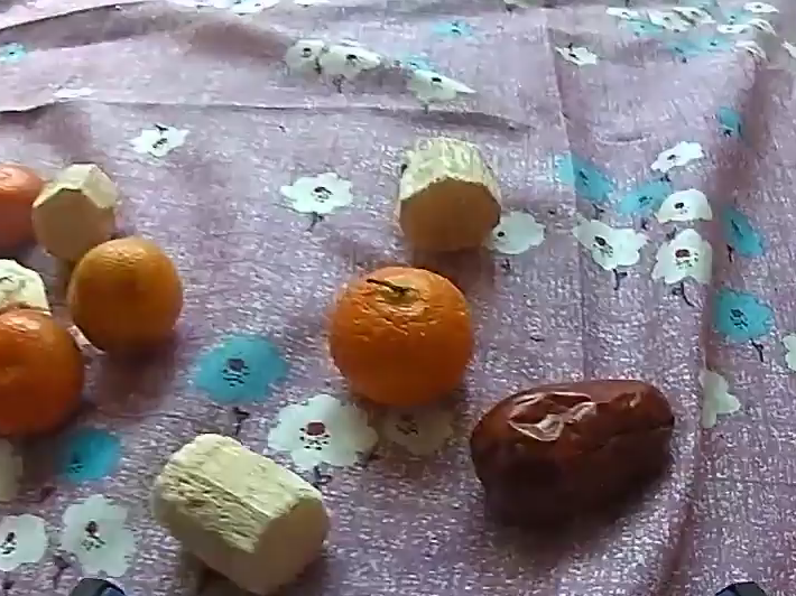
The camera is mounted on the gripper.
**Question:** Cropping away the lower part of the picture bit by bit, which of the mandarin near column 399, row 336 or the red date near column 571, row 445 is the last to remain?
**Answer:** the mandarin

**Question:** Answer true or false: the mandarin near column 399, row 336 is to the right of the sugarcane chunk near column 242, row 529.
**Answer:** true

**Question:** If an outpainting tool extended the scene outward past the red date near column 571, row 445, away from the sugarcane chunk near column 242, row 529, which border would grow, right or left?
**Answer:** right

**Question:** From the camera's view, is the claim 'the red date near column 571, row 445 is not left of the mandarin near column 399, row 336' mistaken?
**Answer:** no

